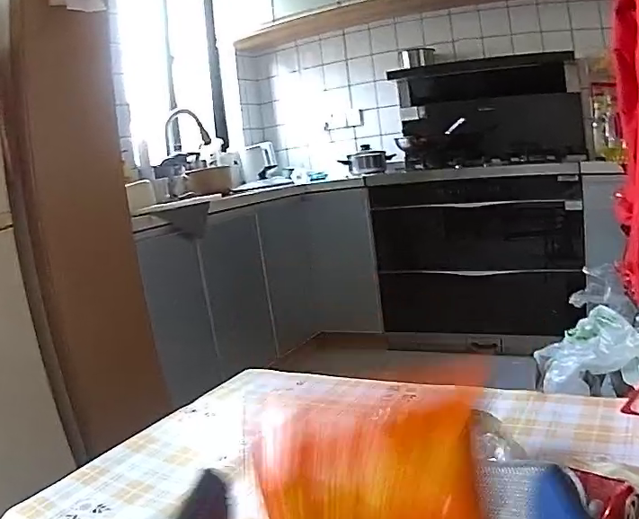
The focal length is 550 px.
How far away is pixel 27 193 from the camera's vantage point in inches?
50.67

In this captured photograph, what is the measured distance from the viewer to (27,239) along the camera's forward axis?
1311 millimetres

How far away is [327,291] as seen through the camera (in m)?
2.585

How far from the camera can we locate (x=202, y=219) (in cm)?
192.5

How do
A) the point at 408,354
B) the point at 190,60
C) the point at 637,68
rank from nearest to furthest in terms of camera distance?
1. the point at 637,68
2. the point at 408,354
3. the point at 190,60

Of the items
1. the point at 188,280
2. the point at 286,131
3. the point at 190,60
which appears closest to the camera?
the point at 188,280

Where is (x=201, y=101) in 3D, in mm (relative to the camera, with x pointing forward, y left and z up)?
(3012, 674, 906)

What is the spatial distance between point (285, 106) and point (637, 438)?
9.469ft

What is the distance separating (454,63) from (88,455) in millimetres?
2259

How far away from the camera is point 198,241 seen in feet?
6.330

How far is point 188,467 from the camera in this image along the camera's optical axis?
71.1 cm

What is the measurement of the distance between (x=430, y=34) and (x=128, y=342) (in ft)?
6.951

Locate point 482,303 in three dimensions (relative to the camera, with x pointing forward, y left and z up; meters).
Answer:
(2.255, -0.682, -0.180)

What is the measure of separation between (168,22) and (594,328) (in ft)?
8.442

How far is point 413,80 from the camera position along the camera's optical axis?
2.654 m

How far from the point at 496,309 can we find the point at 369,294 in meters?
0.576

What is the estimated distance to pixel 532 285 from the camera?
2126 millimetres

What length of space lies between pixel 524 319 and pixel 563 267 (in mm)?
280

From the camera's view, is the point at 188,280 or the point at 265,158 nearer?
the point at 188,280

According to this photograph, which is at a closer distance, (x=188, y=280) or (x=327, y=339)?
(x=188, y=280)

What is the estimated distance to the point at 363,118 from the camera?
9.660 ft

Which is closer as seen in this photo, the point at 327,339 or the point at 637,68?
the point at 637,68

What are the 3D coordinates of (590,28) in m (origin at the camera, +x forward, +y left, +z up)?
(2.260, -1.242, 1.156)
